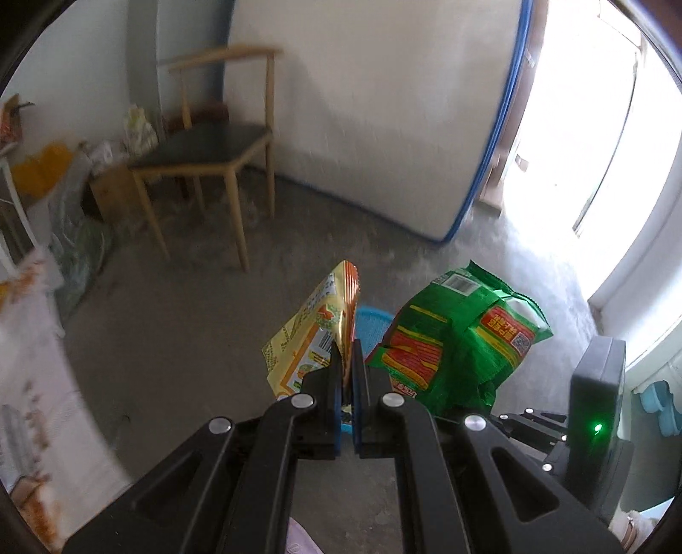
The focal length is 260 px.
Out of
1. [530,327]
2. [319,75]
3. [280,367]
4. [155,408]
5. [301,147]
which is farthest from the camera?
[301,147]

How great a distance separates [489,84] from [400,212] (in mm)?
658

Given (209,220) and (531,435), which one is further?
(209,220)

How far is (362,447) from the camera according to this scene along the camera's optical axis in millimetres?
67

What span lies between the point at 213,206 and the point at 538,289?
157.4 cm

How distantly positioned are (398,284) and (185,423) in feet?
2.557

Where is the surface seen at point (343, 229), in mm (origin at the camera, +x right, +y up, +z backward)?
(8, 235, -1047)

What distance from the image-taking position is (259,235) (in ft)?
3.192

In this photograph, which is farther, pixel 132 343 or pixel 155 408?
pixel 132 343

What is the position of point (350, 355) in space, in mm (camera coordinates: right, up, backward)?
(4, -29, -110)

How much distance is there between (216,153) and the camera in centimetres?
56.2

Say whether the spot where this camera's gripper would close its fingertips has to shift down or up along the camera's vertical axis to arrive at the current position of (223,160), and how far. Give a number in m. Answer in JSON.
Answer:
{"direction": "up", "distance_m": 0.347}

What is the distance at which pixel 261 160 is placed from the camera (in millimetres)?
1280

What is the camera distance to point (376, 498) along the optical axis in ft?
1.488

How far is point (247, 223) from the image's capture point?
101.7cm

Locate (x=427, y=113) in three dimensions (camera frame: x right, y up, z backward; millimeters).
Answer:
(307, 619, -754)

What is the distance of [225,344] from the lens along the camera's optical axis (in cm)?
66.9

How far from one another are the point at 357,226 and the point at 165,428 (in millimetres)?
987

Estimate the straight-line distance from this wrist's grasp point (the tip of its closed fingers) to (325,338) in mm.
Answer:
18

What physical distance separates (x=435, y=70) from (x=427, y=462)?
1.028 metres

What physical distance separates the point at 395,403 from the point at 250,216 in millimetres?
1104

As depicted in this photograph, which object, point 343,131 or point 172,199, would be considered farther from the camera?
point 172,199

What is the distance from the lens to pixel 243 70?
96.2cm

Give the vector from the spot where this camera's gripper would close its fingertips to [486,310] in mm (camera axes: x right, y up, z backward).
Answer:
(132, 14, -82)

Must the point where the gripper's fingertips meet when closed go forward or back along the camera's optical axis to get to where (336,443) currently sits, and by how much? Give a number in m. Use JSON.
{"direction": "back", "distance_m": 0.063}

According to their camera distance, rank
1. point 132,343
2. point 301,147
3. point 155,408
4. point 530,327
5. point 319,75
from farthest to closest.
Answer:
point 301,147 → point 319,75 → point 132,343 → point 155,408 → point 530,327

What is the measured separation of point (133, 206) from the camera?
1.013m
